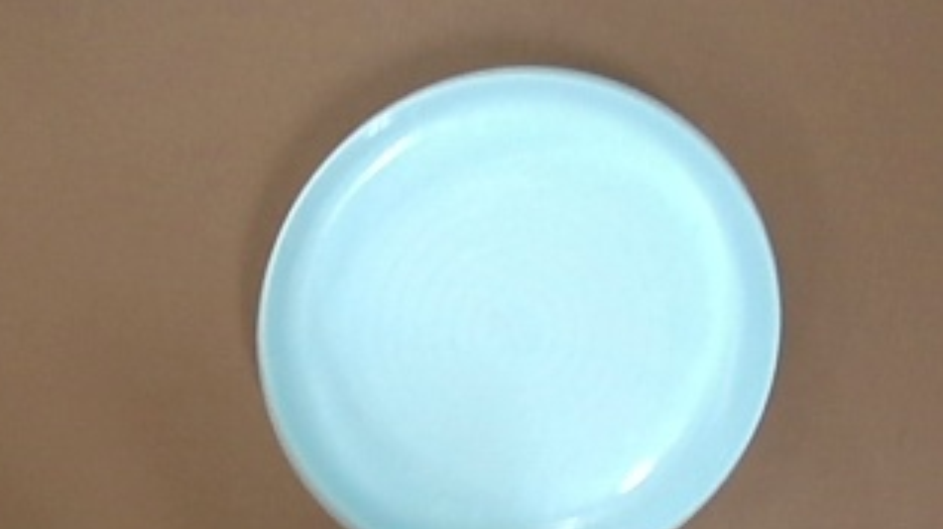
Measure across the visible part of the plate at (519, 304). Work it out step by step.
Physical span: about 18.5 cm
Edges: (260, 326), (777, 326)
Apparent span = 777 - 260 = 517 px
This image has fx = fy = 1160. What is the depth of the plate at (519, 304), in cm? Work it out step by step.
Depth = focal length * physical span / apparent span = 1160 * 18.5 / 517 = 41.5 cm
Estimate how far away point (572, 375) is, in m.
0.430
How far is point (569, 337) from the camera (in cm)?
42.7
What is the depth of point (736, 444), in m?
0.423
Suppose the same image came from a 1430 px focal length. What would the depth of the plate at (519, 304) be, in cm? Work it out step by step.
Depth = focal length * physical span / apparent span = 1430 * 18.5 / 517 = 51.2 cm
